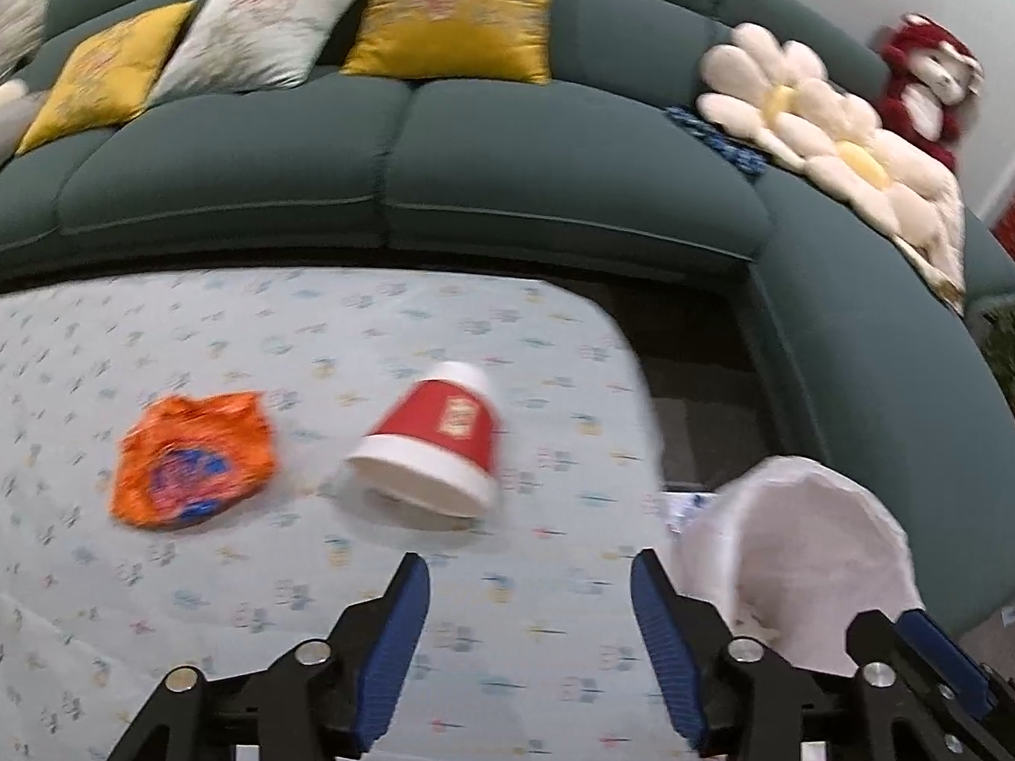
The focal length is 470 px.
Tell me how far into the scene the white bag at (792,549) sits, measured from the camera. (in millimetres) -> about 408 millimetres
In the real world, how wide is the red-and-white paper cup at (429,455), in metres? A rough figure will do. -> about 0.08 metres
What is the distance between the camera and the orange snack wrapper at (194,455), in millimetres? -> about 253 millimetres
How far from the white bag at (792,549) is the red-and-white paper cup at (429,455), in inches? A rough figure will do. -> about 14 inches
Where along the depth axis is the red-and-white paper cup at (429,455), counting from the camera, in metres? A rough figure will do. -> about 0.25 metres
